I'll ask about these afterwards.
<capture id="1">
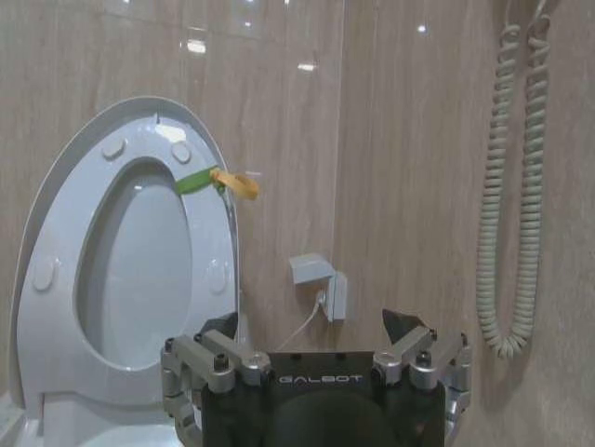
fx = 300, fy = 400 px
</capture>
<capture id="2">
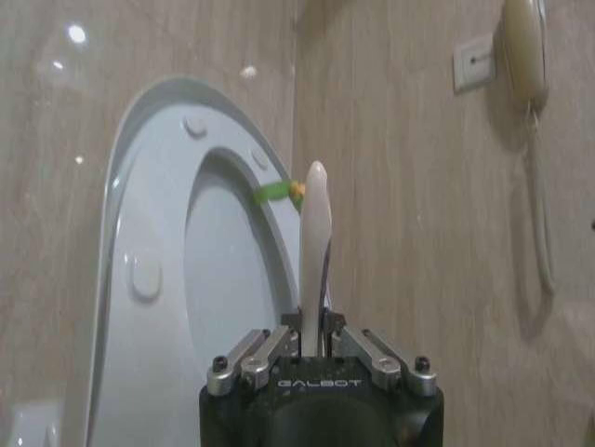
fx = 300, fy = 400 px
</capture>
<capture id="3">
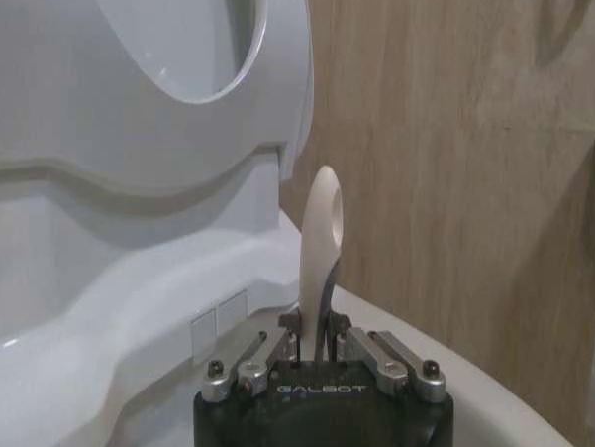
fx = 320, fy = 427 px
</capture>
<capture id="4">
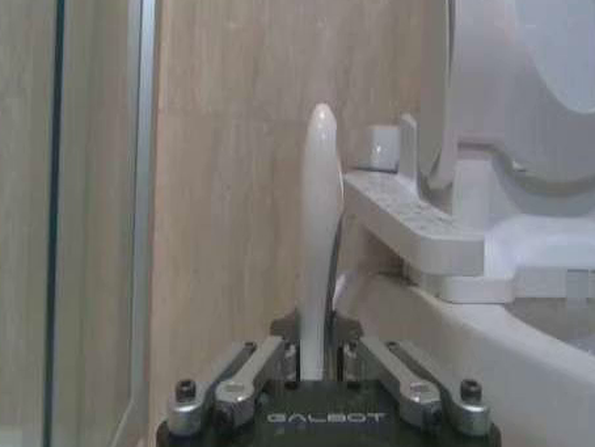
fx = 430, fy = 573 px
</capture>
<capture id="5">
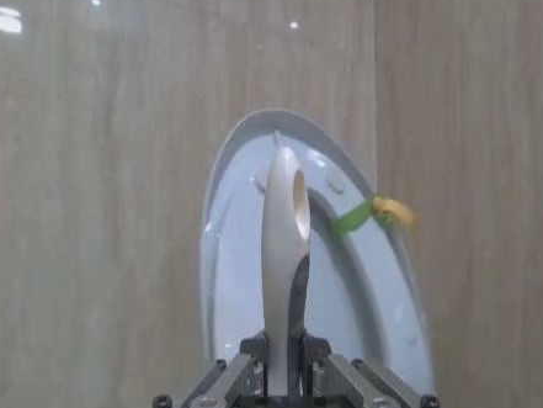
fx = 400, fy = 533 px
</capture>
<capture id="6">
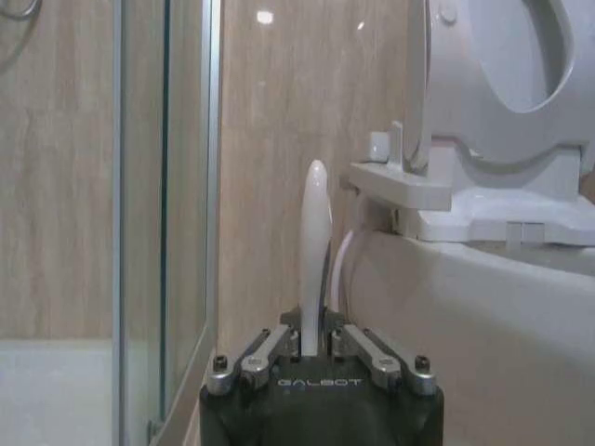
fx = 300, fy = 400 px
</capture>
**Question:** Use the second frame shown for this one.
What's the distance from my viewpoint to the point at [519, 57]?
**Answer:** Around 64.9 cm.

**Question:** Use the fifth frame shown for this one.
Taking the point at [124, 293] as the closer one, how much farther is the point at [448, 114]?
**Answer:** Around 22.4 cm.

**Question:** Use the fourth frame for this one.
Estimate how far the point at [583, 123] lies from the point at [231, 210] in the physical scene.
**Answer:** Around 59.4 cm.

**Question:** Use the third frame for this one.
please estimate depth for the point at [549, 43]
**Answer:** Around 52.3 cm.

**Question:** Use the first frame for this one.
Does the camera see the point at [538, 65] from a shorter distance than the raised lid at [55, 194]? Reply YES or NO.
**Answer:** YES.

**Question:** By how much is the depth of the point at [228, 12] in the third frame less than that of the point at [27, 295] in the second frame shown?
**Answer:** 13.7 cm.

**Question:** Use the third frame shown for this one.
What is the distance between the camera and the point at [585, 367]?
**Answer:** Around 54.4 cm.

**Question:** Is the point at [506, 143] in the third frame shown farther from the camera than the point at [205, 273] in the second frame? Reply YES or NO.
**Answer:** YES.

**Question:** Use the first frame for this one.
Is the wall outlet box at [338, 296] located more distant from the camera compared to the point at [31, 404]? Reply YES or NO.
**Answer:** YES.

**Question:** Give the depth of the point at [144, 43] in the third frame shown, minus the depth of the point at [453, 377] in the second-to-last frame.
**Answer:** -62.0 cm.

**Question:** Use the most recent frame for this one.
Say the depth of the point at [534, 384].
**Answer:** Around 34.7 cm.

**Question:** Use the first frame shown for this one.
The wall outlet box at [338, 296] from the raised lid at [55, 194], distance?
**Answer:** Around 74.2 cm.

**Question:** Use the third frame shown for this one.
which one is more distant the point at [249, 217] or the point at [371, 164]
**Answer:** The point at [371, 164].

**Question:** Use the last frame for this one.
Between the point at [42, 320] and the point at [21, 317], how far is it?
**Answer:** Around 4.9 cm.

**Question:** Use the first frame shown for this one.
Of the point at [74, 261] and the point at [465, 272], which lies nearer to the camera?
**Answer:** The point at [465, 272].

